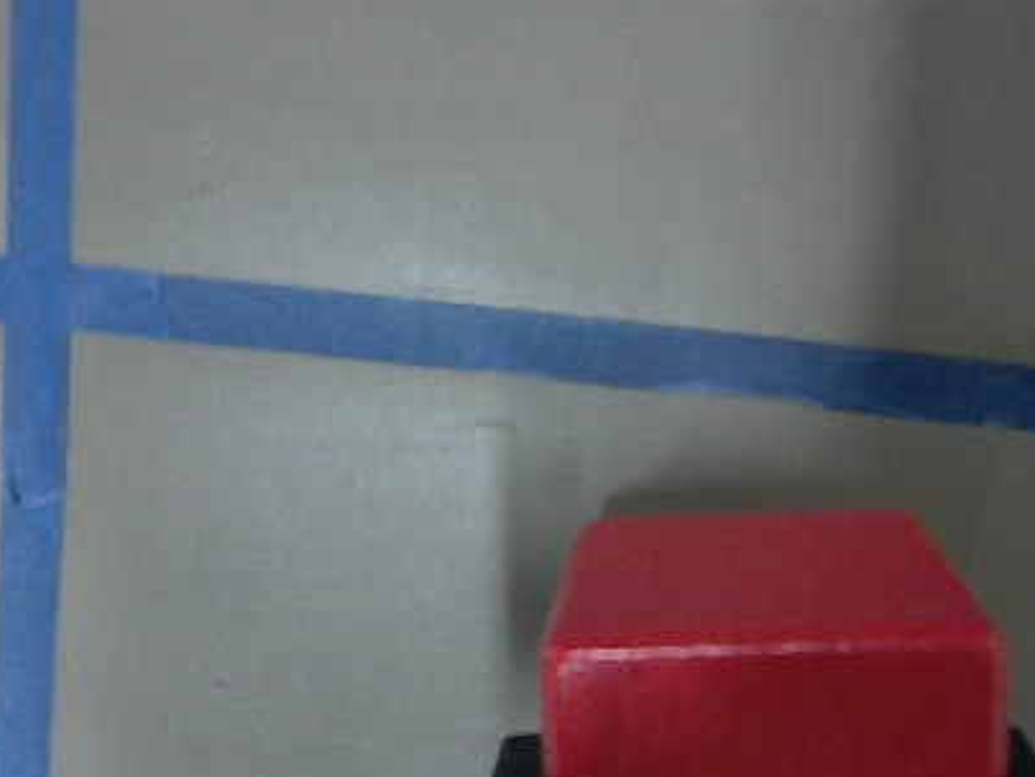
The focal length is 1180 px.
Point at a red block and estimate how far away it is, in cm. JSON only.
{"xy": [775, 696], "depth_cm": 13.4}
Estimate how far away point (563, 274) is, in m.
0.18
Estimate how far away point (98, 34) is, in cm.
17.9
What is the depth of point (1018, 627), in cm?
18.8
